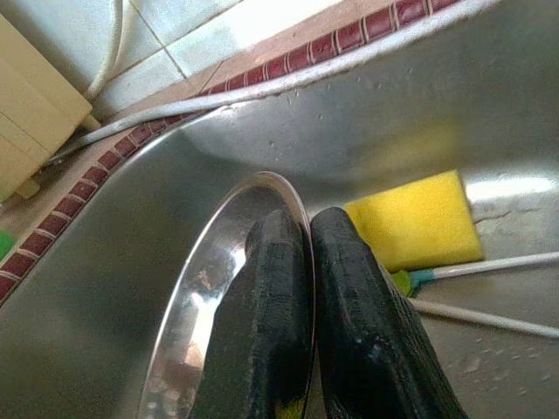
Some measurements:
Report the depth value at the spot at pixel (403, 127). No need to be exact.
24 centimeters
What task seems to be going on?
Handling or washing a metal dish
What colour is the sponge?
The sponge is yellow.
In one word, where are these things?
Sink
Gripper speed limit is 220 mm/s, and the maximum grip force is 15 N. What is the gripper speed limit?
The gripper speed limit is 220 mm/s.
